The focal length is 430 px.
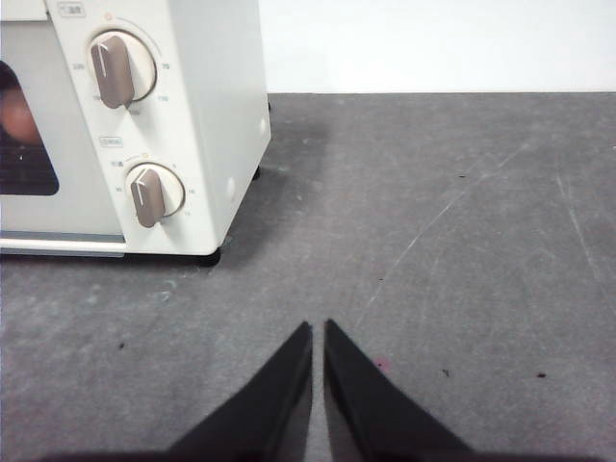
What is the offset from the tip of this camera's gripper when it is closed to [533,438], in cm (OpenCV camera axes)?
(10.6, 7.3, 9.1)

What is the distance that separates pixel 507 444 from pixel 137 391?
0.638ft

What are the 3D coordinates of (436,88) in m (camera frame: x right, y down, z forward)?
(0.184, -0.217, 0.665)

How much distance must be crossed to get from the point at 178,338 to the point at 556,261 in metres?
0.28

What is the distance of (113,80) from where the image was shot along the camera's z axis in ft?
0.71

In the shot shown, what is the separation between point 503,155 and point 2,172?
46.0 cm

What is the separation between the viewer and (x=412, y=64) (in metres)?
0.65

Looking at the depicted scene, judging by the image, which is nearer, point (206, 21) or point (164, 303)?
point (206, 21)

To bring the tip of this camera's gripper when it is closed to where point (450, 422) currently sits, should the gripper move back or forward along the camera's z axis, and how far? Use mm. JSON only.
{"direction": "forward", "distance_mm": 99}

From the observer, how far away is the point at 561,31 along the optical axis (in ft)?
1.99

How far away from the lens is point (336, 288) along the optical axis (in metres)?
0.31

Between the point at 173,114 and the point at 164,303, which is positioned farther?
the point at 164,303

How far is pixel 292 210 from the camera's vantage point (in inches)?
15.61

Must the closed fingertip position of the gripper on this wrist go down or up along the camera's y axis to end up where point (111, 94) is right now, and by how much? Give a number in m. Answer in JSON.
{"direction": "up", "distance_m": 0.098}

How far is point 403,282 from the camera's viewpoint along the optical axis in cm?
31.1

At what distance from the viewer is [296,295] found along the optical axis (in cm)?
30.1

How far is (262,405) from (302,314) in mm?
210

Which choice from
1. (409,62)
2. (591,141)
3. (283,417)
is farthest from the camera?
(409,62)

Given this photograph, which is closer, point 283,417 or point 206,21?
point 283,417

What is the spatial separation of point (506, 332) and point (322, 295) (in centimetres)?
11.9

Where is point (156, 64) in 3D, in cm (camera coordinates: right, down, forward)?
(-8.3, -8.7, 22.8)

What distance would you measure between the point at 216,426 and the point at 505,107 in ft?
2.12

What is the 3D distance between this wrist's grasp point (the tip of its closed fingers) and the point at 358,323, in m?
0.16

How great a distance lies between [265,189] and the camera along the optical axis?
0.43 m

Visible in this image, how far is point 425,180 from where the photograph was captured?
0.44 meters

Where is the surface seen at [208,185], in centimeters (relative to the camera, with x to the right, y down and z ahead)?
(-6.7, -2.8, 27.2)

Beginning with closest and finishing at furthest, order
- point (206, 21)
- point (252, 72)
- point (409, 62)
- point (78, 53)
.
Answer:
point (78, 53), point (206, 21), point (252, 72), point (409, 62)
